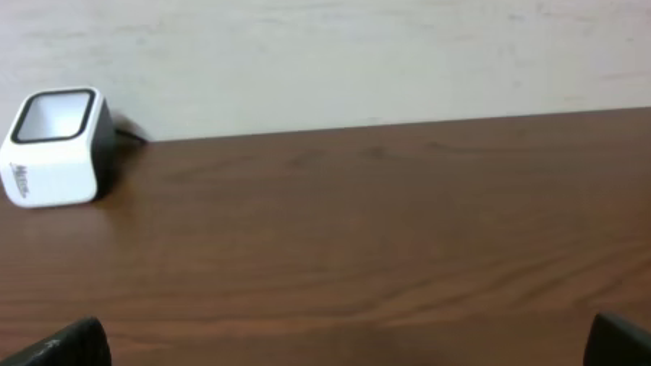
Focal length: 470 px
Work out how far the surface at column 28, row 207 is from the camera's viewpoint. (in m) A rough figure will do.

The surface at column 28, row 207 sits about 0.48 m away.

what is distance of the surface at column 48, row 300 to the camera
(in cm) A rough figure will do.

Looks like 36 cm.

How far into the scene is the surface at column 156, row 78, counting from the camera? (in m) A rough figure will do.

I'd say 0.56 m.

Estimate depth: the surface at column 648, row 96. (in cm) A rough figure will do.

60 cm or so.

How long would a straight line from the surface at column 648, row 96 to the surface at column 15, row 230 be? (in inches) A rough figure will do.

approx 30 in

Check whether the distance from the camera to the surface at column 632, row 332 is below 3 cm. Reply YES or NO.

NO.

